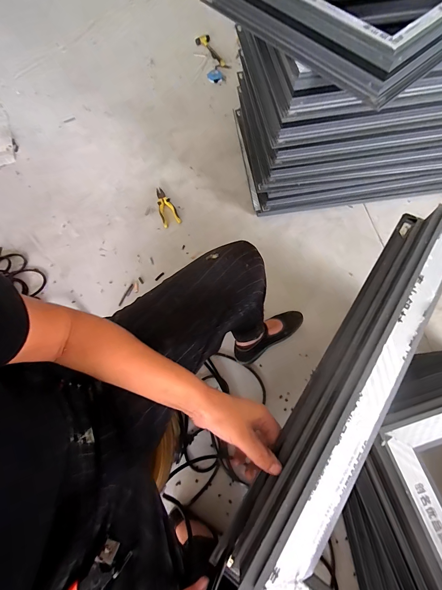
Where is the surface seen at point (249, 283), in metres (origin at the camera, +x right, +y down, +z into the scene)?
(0.050, -0.021, 0.506)

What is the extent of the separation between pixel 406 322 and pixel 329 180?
80.0 cm

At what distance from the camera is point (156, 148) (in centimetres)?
126.4

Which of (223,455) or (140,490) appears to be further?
(223,455)

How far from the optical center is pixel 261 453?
335mm

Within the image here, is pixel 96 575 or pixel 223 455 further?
pixel 223 455

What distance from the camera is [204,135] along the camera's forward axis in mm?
1413

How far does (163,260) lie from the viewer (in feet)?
3.57

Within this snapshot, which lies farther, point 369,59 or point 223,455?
point 223,455

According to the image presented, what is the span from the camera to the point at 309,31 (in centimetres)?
64.1

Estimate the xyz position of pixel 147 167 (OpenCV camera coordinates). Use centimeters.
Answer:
(-31.3, -54.2, 122.6)

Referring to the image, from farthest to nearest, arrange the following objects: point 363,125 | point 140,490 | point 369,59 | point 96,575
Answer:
point 363,125, point 369,59, point 140,490, point 96,575

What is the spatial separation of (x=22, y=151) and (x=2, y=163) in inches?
3.84

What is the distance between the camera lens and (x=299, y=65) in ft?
2.03

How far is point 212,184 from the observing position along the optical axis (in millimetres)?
1209

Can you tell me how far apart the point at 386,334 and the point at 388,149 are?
2.691 feet

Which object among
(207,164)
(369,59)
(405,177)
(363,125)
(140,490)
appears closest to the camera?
(140,490)

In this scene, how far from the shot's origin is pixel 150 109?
1.38 m

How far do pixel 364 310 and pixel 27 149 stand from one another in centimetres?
154.7

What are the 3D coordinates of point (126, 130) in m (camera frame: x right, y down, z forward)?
(-0.438, -0.764, 1.343)

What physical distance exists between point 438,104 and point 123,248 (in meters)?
1.05

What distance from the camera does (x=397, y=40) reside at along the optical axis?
524 millimetres

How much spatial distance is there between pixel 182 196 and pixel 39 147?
70.8cm
